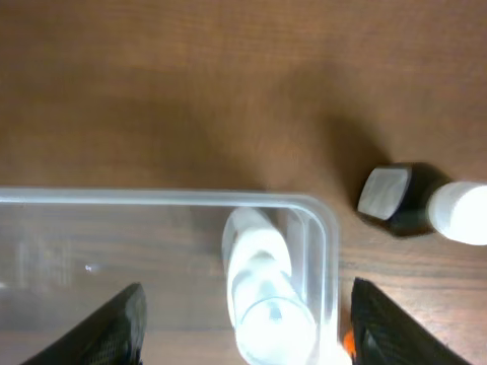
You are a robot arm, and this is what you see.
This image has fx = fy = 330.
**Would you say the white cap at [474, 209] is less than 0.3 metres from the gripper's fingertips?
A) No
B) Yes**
B

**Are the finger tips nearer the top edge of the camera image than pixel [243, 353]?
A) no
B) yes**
B

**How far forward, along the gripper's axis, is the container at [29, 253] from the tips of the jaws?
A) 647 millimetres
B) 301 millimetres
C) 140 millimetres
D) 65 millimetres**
C

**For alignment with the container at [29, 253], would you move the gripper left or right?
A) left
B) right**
A

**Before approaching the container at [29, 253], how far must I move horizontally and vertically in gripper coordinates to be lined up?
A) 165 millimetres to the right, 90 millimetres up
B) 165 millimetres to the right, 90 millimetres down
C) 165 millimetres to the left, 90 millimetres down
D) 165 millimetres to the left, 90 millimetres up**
C

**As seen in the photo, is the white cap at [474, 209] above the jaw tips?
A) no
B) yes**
B

